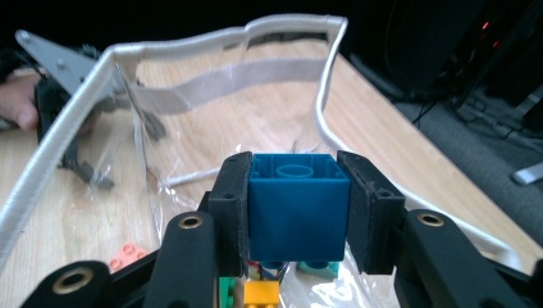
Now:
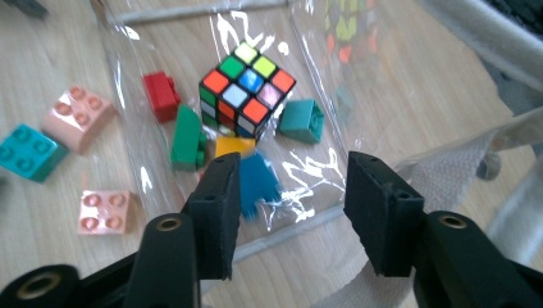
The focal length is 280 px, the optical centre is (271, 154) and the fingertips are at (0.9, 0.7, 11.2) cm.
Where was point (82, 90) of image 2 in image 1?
[132, 247]
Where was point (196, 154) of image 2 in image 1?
[227, 300]
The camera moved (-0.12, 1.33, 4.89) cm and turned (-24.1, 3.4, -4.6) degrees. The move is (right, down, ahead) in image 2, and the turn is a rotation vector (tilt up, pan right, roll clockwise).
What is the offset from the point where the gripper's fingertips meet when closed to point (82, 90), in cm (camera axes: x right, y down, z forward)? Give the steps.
Match in image 1: (132, 247)
Lens distortion: small
With the camera's turn undone = (132, 247) rotated by (24.1, -3.4, 4.6) degrees = (114, 115)
Shift in x = 114 − 82 = 32 px
Pixels from centre = 114 − 271 = -157 px
Depth = (focal length × move right − pixels from centre × move ahead) ÷ shift = (280 × (-0.12) − (-157) × 4.89) ÷ 32 = (-33.6 − (-767.73)) ÷ 32 = 734.13 ÷ 32 = 22.9 cm
Right of the camera ≈ -15.6 cm
Down from the camera ≈ -5.3 cm
From the fingertips = (right, down, depth) − fingertips = (-15.6, -5.3, 22.9) − (0.9, 0.7, 11.2) = (-16.5, -6.0, 11.7) cm
Between the fingers? no
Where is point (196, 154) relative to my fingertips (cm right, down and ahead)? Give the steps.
Match in image 1: (227, 300)
Lens distortion: small
With the camera's turn undone = (227, 300) rotated by (24.1, -3.4, 4.6) degrees = (209, 168)
Shift in y = 168 − 154 = 14 px
Pixels from centre = 168 − 154 = 14 px
Depth = (focal length × move down − pixels from centre × move ahead) ÷ shift = (280 × 1.33 − 14 × 4.89) ÷ 14 = (372.4 − 68.46) ÷ 14 = 303.94 ÷ 14 = 21.7 cm
Right of the camera = (x − centre x) × depth ÷ focal length = (196 − 271) × 21.7 ÷ 280 = -5.8 cm
Down from the camera = (y − centre y) × depth ÷ focal length = (154 − 154) × 21.7 ÷ 280 = 0.0 cm
From the fingertips = (right, down, depth) − fingertips = (-5.8, 0.0, 21.7) − (0.9, 0.7, 11.2) = (-6.7, -0.7, 10.5) cm
Between the fingers? no
